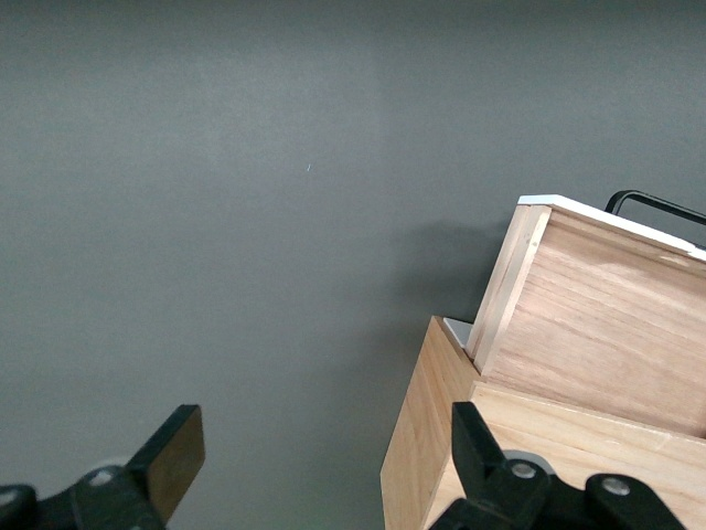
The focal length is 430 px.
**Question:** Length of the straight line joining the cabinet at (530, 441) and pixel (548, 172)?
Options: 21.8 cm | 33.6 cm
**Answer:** 33.6 cm

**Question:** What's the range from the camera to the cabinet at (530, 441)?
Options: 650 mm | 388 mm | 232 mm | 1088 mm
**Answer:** 388 mm

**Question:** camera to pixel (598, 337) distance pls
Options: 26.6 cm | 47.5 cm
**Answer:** 47.5 cm

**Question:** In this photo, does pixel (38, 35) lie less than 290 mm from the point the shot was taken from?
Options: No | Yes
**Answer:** No

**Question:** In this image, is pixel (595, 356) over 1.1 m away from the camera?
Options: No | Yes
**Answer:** No

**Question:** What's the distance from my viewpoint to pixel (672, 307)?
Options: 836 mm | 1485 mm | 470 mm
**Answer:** 470 mm

